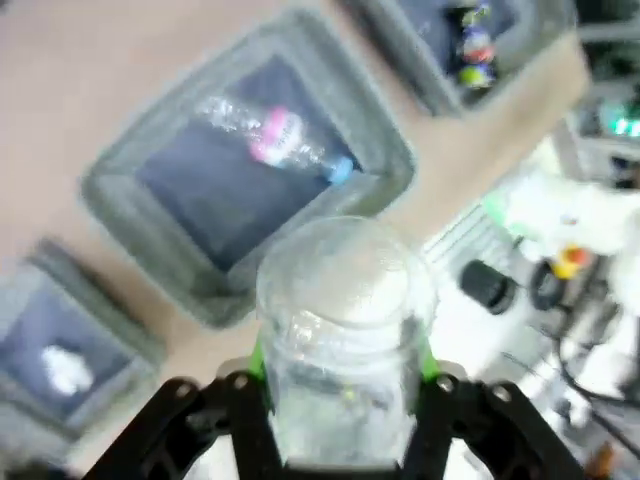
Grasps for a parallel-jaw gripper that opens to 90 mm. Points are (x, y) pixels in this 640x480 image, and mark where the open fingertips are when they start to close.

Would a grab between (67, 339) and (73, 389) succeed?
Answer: Yes

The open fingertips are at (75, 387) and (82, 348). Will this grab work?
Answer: Yes

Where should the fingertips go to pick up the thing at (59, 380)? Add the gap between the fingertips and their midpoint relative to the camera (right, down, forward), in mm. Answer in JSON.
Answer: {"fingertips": [[42, 345], [97, 378]], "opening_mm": 90, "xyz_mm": [-341, 155, 385]}

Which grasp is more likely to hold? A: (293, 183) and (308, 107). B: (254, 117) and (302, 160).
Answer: A

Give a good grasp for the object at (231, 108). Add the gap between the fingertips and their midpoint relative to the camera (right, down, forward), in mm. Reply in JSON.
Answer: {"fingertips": [[265, 173], [297, 107]], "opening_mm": 76, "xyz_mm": [-44, -110, 363]}

